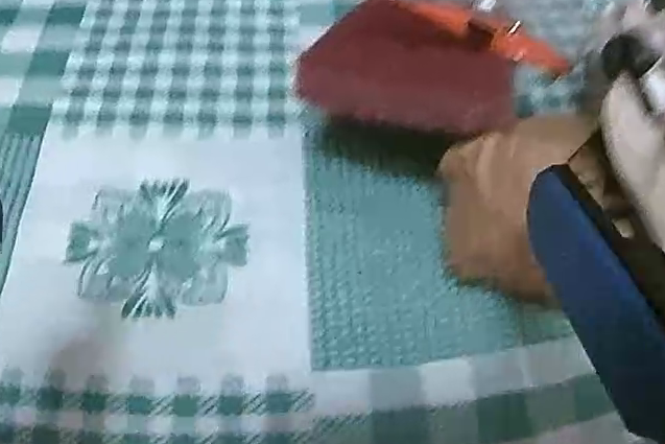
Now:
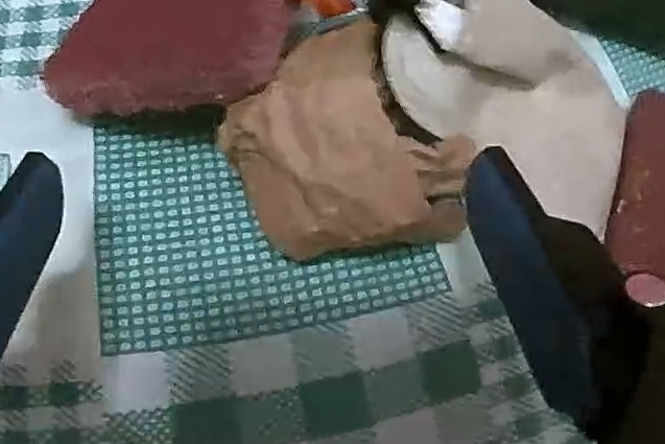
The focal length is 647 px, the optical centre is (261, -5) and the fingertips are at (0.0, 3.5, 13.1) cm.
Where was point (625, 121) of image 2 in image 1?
out of view
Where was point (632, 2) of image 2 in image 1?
out of view
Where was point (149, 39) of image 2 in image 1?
[386, 90]
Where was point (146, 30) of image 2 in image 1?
[382, 83]
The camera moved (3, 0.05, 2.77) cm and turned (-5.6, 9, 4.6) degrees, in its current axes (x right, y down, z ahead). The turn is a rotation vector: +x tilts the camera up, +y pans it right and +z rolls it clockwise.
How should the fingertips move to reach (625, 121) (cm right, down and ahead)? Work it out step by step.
Same point in image 1: out of view, so can't triangulate
Estimated depth ≈ 15.9 cm
Right of the camera ≈ 10.3 cm
Down from the camera ≈ 3.6 cm
Offset = (right, down, depth) − fingertips = (10.3, 3.6, 15.9) − (0.0, 3.5, 13.1) = (10.3, 0.1, 2.8) cm
Would closing now pinch that exact spot? no
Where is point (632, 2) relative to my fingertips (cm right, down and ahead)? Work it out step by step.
Same point in image 1: out of view, so can't triangulate
Estimated depth ≈ 17.5 cm
Right of the camera ≈ 11.4 cm
Down from the camera ≈ 0.2 cm
Offset = (right, down, depth) − fingertips = (11.4, 0.2, 17.5) − (0.0, 3.5, 13.1) = (11.4, -3.3, 4.4) cm
Would closing now pinch that exact spot? no
